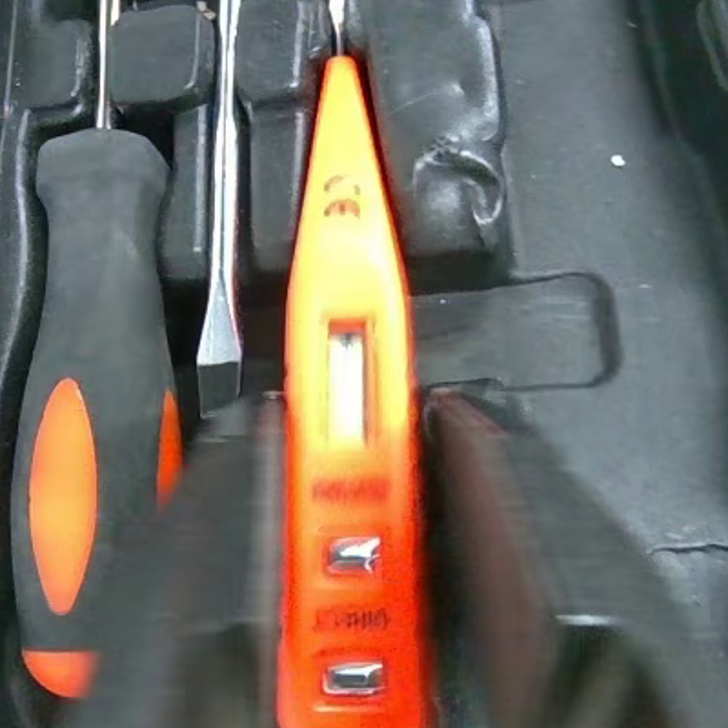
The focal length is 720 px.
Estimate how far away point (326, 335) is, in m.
0.094
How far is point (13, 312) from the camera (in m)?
0.114
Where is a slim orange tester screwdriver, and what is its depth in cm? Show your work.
Position in the image: (352, 657)
Endpoints: (286, 370), (414, 370)
Size in pixels = 414 - 286 = 128 px
True size ≈ 1.6 cm
Distance = focal length × true size / size in pixels = 720 × 1.6 / 128 = 9.0 cm
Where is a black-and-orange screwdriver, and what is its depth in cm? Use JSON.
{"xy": [97, 450], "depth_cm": 10.4}
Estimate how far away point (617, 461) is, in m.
0.111
